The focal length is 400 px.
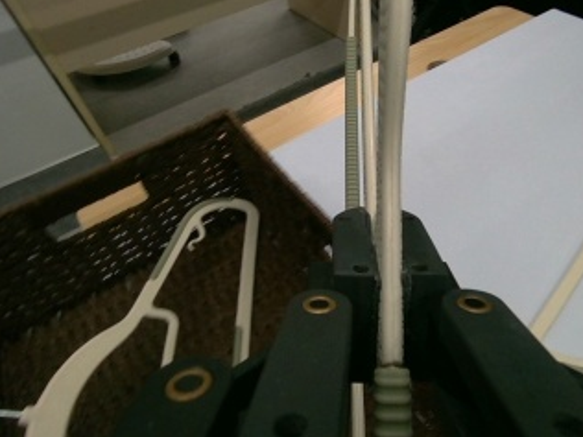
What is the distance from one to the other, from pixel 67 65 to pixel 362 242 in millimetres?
1459

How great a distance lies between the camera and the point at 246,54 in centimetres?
182.9

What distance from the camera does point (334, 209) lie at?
423 mm

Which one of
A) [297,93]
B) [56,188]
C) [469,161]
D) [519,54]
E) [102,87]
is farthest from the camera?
[102,87]

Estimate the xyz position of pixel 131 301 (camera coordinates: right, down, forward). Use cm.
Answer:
(-14.4, 7.6, 38.0)

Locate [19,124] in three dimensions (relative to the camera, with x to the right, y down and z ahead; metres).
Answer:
(-0.804, -0.280, 1.267)

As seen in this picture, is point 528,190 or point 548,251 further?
point 528,190

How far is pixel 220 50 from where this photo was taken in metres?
1.879

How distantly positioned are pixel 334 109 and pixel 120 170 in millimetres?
320

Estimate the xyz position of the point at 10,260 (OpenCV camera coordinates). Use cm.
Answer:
(-21.9, 3.3, 33.4)

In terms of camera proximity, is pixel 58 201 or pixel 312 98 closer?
pixel 58 201

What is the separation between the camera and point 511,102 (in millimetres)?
496

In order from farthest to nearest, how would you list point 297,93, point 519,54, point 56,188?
point 297,93, point 519,54, point 56,188

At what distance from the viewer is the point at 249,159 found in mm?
344

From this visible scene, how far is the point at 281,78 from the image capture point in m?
1.673

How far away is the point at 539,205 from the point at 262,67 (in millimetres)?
1546

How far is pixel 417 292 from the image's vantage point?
8.0 cm

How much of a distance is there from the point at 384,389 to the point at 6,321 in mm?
391

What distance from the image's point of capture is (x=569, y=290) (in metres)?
0.324

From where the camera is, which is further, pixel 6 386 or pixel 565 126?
pixel 565 126

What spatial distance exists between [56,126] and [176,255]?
1.207 metres

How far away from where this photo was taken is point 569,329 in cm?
30.6

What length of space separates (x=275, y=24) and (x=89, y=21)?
0.982 m
